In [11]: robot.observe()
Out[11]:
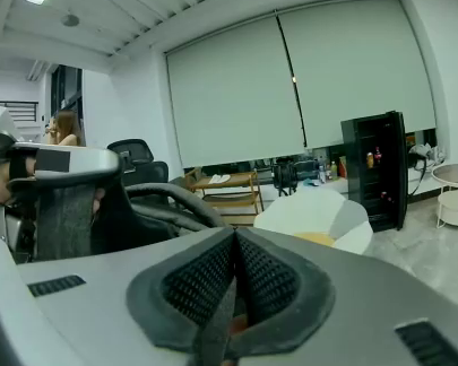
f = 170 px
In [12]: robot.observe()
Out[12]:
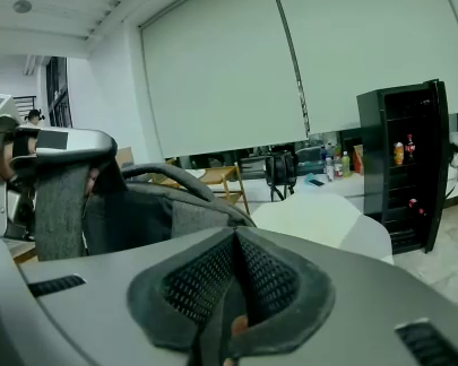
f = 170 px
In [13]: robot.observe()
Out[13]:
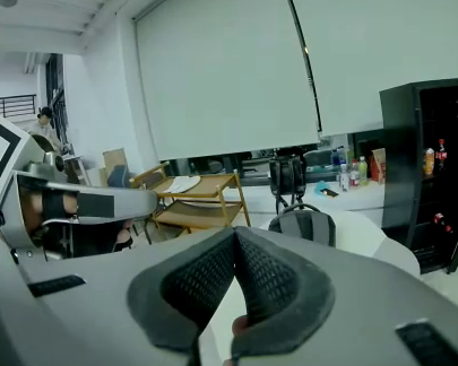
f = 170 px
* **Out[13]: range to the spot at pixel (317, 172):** 1.4 m
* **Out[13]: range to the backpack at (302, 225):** 0.7 m
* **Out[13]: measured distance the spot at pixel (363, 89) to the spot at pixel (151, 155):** 2.1 m
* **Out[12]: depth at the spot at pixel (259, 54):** 1.2 m
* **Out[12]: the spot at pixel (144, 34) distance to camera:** 1.6 m
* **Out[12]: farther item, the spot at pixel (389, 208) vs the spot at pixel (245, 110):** the spot at pixel (245, 110)
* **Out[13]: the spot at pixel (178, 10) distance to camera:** 1.1 m
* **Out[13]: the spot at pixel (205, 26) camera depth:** 1.1 m
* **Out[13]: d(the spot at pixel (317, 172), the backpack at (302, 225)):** 1.0 m
